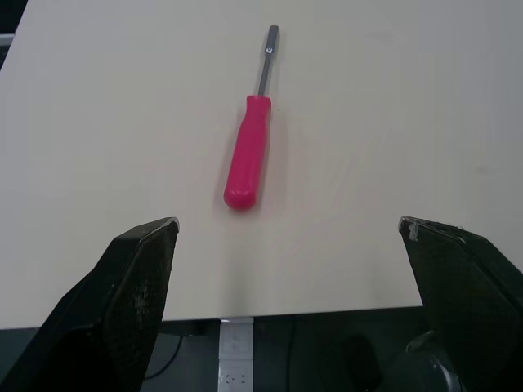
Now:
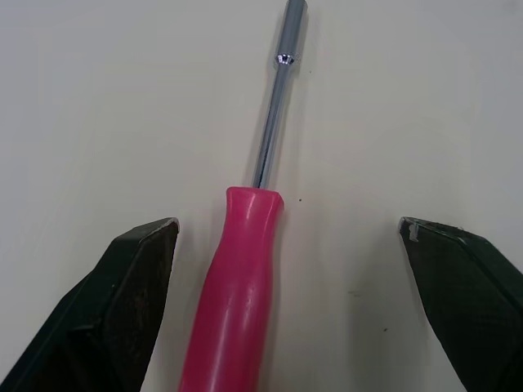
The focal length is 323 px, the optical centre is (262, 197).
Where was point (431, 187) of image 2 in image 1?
[333, 104]
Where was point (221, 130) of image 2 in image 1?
[234, 82]
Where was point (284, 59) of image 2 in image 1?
[269, 50]
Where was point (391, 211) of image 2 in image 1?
[316, 113]
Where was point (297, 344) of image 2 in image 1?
[275, 165]
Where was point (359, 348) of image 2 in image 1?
[302, 165]
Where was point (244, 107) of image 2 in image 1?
[246, 72]
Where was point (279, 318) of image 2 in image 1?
[266, 156]
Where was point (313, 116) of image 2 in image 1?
[279, 76]
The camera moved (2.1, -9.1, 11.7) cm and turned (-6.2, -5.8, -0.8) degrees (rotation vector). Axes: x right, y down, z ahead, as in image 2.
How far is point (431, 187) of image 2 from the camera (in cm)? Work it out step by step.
In image 1: (333, 104)
Lens distortion: small
With the camera's turn undone = (333, 104) rotated by (6.2, 5.8, 0.8) degrees = (373, 63)
Parallax in y = 63 − 187 = -124 px
Pixels from centre = 63 − 197 = -134 px
Depth = (focal length × move down − pixels from centre × move ahead) ÷ parallax = (323 × (-9.1) − (-134) × 11.7) ÷ (-124) = (-2939.3 − (-1567.8)) ÷ (-124) = -1371.5 ÷ (-124) = 11.1 cm
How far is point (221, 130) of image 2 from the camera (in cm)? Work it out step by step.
In image 1: (234, 82)
Lens distortion: small
With the camera's turn undone = (234, 82) rotated by (6.2, 5.8, 0.8) degrees = (268, 41)
Parallax in y = 41 − 130 = -89 px
Pixels from centre = 41 − 197 = -156 px
Depth = (focal length × move down − pixels from centre × move ahead) ÷ parallax = (323 × (-9.1) − (-156) × 11.7) ÷ (-89) = (-2939.3 − (-1825.2)) ÷ (-89) = -1114.1 ÷ (-89) = 12.5 cm
